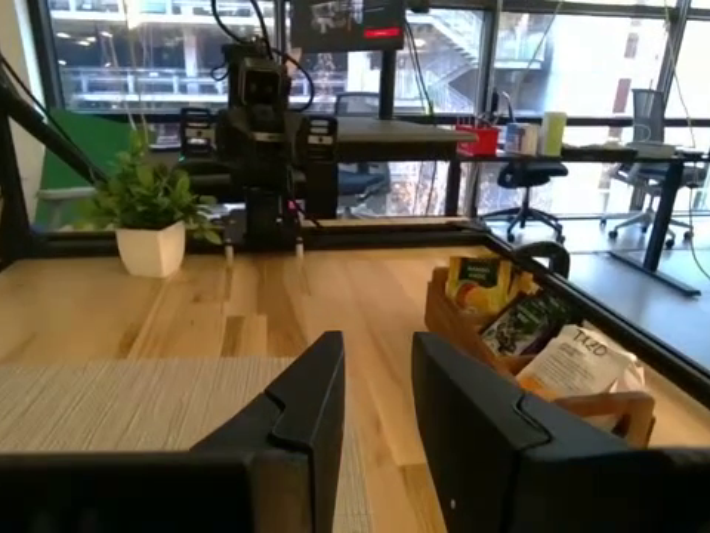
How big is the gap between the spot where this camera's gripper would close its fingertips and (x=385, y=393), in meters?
0.316

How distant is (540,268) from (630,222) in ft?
11.546

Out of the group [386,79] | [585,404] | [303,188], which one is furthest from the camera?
[386,79]

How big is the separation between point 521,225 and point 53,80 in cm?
345.9

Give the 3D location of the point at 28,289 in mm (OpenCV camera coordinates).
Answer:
(-407, 29, 581)

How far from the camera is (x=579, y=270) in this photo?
124.90 inches

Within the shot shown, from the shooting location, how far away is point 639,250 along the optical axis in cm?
344.3

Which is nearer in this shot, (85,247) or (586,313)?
(586,313)

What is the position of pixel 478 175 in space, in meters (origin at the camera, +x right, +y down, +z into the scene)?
(0.914, -0.674, 3.579)

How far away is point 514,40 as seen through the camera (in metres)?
3.354

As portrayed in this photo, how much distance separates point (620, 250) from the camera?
3.438 metres

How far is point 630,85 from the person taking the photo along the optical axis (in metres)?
3.497

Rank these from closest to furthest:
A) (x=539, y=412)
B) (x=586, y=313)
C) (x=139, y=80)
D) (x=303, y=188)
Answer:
(x=539, y=412) < (x=586, y=313) < (x=303, y=188) < (x=139, y=80)

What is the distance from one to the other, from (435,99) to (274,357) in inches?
129.07

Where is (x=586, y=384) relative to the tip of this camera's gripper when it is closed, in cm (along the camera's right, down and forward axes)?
(14.5, 5.9, 20.9)

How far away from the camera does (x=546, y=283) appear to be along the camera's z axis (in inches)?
25.43

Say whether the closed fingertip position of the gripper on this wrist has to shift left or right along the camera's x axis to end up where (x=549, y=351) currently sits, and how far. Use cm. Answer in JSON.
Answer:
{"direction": "right", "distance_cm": 13.9}

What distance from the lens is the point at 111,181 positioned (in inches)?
22.53

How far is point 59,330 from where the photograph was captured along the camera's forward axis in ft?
1.602

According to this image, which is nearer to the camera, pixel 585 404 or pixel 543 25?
pixel 585 404

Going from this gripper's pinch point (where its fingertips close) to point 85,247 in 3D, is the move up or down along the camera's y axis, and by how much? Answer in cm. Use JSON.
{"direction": "up", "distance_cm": 4.6}

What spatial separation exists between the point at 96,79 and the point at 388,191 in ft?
6.861

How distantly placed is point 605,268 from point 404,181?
144.3 cm

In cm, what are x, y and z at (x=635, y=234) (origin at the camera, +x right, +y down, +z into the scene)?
(219.6, -24.9, 379.9)

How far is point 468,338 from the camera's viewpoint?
0.428 meters

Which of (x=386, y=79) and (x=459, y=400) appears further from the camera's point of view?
(x=386, y=79)

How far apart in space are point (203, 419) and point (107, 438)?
0.068 m
